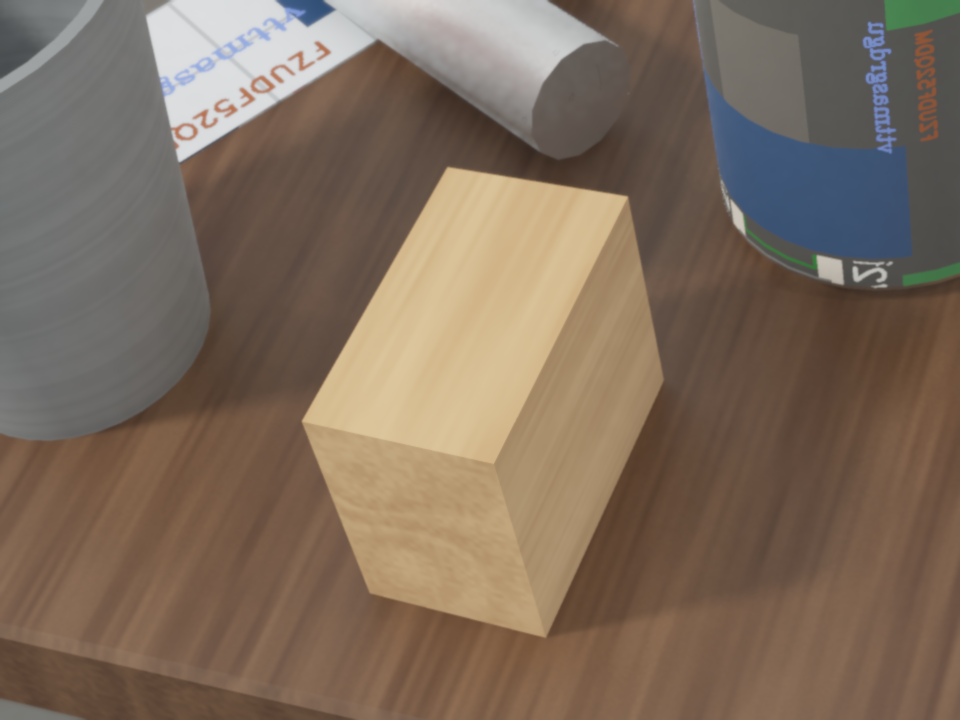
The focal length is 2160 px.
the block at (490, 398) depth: 13.7 inches
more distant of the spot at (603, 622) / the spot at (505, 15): The spot at (505, 15)
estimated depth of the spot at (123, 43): 14.7 inches
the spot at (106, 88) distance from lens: 14.7 inches
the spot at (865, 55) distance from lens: 14.3 inches
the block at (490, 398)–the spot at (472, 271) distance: 1.1 inches
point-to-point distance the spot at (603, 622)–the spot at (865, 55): 4.2 inches
